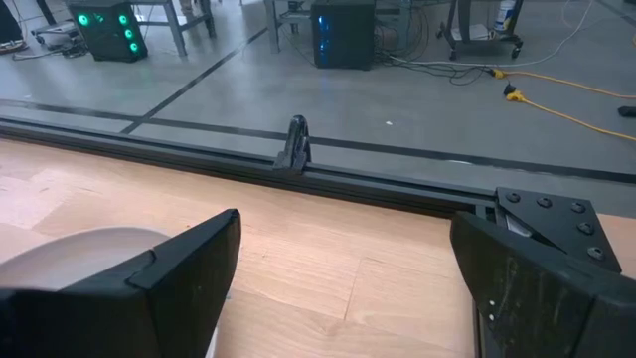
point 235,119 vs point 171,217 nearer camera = point 171,217
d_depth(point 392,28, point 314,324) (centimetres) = 235
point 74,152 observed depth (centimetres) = 35
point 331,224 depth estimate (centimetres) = 25
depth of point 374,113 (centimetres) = 191
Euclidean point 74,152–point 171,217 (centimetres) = 18
